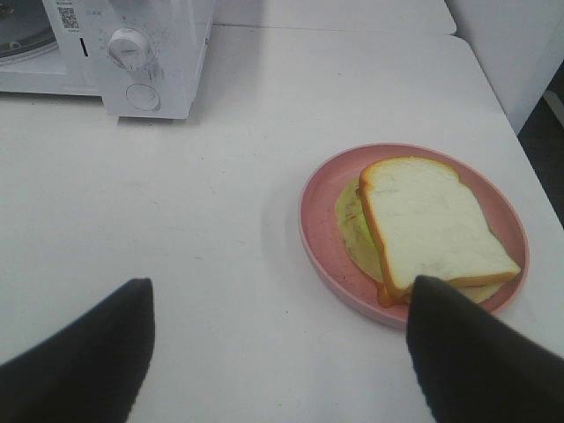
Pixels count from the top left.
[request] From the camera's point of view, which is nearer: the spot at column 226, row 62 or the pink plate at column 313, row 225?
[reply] The pink plate at column 313, row 225.
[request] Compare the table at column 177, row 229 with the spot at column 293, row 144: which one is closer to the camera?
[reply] The table at column 177, row 229.
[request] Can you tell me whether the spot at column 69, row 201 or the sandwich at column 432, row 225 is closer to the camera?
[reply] The sandwich at column 432, row 225.
